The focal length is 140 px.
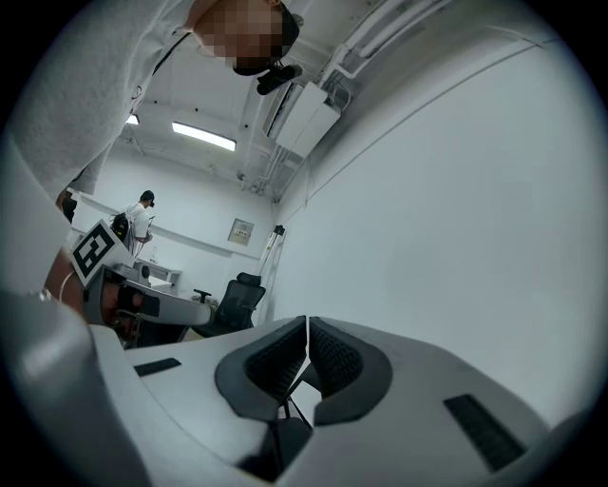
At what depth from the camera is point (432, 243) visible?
448mm

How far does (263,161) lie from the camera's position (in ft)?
8.535

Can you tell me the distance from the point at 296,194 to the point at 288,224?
0.533 meters

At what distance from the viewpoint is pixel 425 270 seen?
1.472ft

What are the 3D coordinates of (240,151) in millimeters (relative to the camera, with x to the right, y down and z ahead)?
(-1349, -1895, 2530)

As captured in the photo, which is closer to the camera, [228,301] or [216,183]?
[228,301]

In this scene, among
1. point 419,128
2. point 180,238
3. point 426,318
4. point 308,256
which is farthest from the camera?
point 180,238

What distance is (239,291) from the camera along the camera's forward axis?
171.2 centimetres

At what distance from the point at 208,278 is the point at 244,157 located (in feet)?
8.810

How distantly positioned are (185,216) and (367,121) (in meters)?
3.656

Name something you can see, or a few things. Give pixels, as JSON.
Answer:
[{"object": "person", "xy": [142, 214]}]

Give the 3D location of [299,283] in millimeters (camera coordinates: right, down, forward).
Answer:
(-61, 384, 1336)

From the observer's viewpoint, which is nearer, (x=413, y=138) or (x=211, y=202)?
(x=413, y=138)

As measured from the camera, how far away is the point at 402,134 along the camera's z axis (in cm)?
68.8

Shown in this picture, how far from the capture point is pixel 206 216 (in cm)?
283.1

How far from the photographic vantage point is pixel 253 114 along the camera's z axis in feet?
6.159

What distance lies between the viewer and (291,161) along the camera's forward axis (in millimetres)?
2450

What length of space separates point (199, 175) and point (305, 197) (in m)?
2.951
